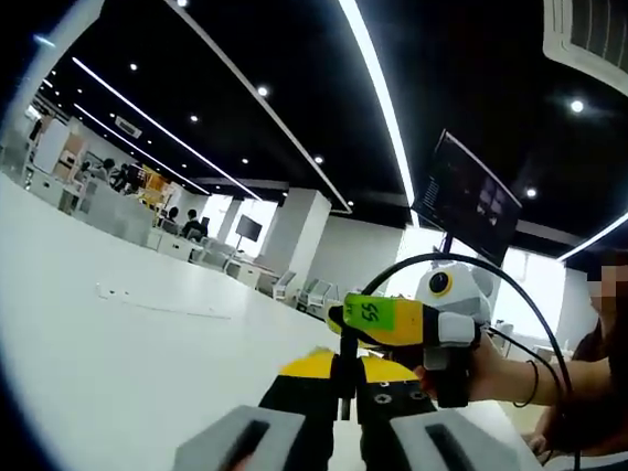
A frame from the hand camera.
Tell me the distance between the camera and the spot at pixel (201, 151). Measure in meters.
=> 5.03
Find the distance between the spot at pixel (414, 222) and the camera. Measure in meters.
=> 4.33
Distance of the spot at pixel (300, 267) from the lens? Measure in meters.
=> 4.61
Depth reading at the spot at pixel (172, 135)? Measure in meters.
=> 4.25
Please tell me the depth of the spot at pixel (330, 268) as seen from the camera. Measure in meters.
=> 5.47
